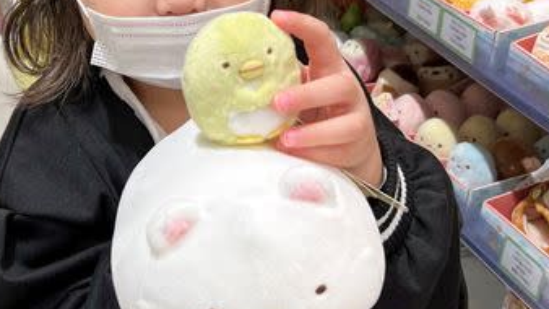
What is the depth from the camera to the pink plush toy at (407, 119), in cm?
145.8
